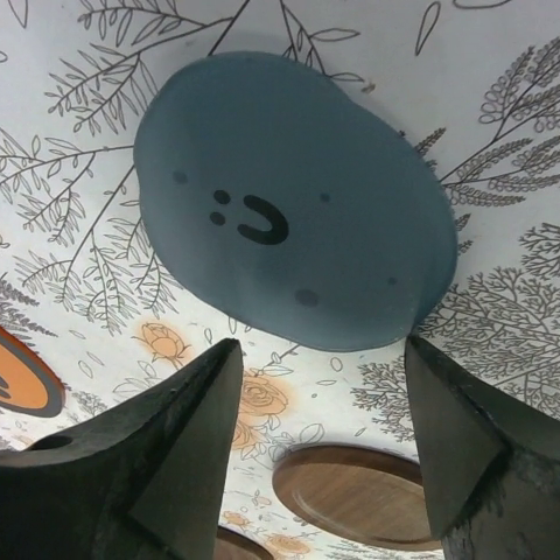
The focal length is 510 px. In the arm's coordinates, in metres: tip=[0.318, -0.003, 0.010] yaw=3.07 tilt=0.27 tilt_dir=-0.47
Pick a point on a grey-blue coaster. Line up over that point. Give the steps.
Grey-blue coaster: pixel (298, 221)
Where the gripper would land: (327, 335)
Offset right in the image ≈ -0.007 m
Offset up in the image ≈ 0.042 m
Image right, in the arm's axes = (cos(yaw), sin(yaw)) = (cos(3.07), sin(3.07)) = (-0.997, 0.072)
Image up, in the arm's axes = (-sin(yaw), cos(yaw)) = (-0.072, -0.997)
Move = offset right × image right + offset up × image up = -0.007 × (-0.997, 0.072) + 0.042 × (-0.072, -0.997) = (0.004, -0.042) m
New position = tip + move = (0.318, -0.003) + (0.004, -0.042) = (0.322, -0.045) m
Length of the move = √(0.004² + (-0.042)²) = 0.042 m
Already lined up (within 0.02 m)? 0.042 ≥ 0.02, so no
